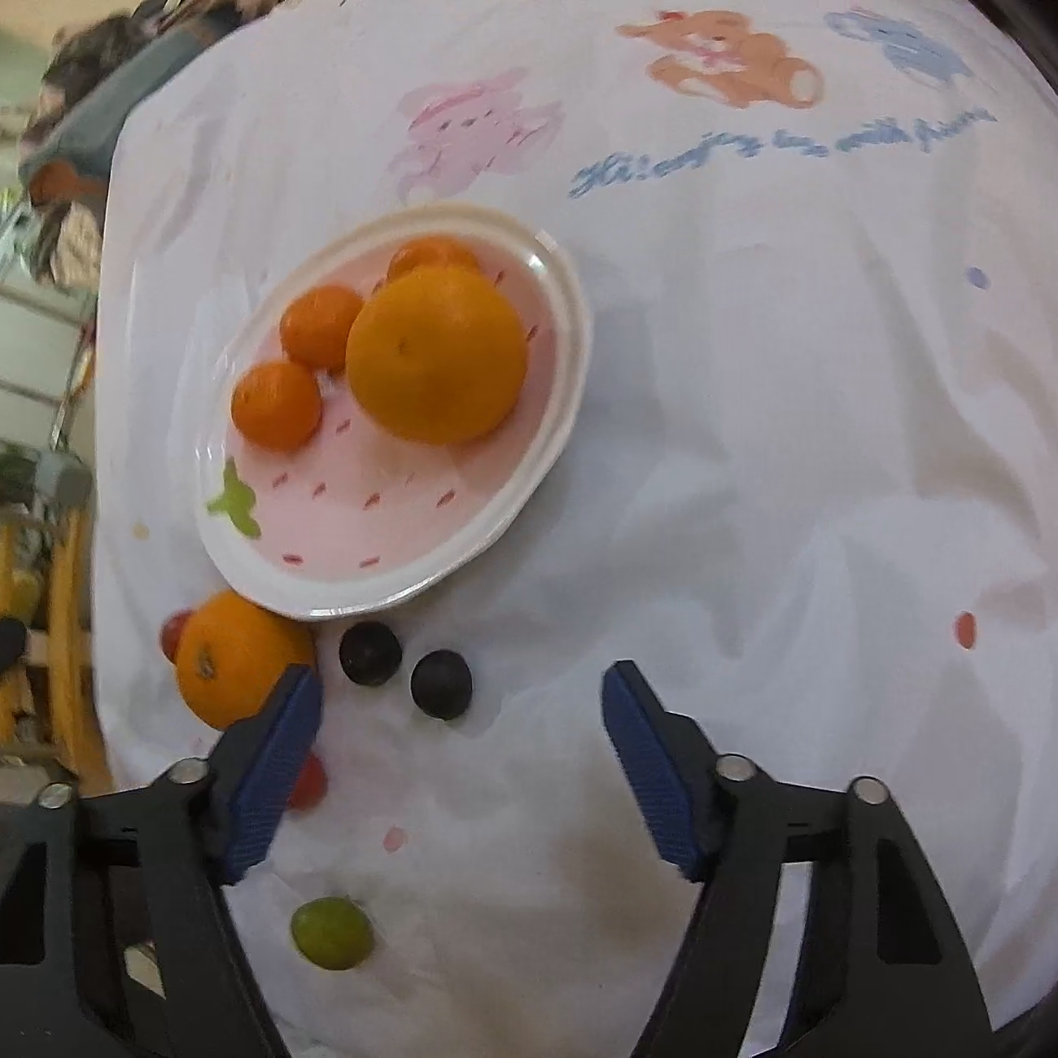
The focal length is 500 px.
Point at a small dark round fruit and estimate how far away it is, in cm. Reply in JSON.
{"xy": [443, 681], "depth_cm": 16.5}
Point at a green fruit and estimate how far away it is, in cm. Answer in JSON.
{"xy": [330, 931], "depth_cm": 14.1}
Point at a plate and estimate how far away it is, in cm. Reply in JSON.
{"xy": [357, 519], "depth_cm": 20.7}
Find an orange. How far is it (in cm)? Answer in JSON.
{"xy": [439, 343], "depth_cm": 14.7}
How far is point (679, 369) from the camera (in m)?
0.149
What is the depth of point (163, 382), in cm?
28.1
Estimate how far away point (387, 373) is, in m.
0.154
